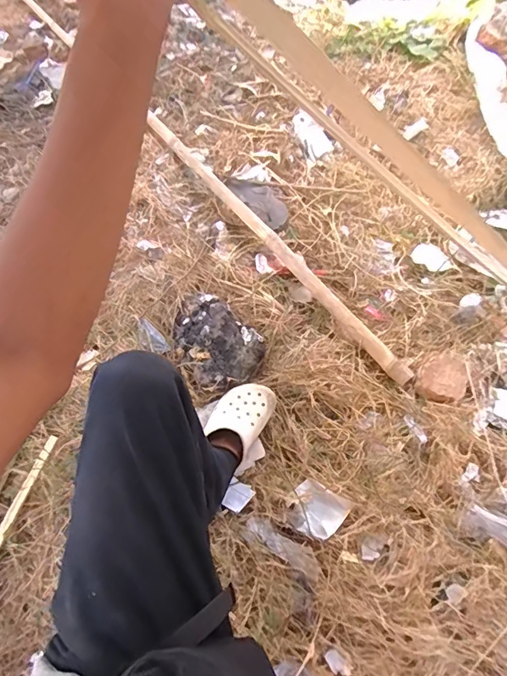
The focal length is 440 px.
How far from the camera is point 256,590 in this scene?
0.745 meters

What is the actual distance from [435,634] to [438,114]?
4.645ft

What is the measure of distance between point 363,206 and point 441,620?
39.43 inches

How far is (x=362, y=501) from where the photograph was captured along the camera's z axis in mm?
822

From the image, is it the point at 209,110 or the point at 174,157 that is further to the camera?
the point at 209,110

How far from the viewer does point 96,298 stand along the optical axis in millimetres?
322

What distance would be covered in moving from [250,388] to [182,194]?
0.682 metres

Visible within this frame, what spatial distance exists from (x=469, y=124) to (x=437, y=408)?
3.212 ft

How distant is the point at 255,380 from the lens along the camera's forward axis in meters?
0.963

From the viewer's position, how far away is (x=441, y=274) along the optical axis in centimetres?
115.2

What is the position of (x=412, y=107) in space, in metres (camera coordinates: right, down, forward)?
(0.509, -0.745, 1.473)

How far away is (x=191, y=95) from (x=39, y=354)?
157.2cm

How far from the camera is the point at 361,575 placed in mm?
773

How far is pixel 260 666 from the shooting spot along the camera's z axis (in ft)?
1.487

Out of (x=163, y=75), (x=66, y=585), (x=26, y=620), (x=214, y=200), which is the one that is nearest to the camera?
(x=66, y=585)

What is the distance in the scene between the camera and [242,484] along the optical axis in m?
0.853

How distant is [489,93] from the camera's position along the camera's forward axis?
1378 millimetres

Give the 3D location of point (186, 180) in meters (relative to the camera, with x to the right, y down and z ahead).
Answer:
(-0.205, -0.472, 1.306)

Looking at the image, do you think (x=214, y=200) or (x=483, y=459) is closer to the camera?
(x=483, y=459)

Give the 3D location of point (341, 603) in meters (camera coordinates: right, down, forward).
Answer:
(0.143, 0.442, 0.740)

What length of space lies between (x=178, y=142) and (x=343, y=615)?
1.295m

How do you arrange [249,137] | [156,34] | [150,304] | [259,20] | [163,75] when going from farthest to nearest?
[163,75] → [249,137] → [150,304] → [259,20] → [156,34]

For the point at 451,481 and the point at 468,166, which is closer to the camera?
the point at 451,481
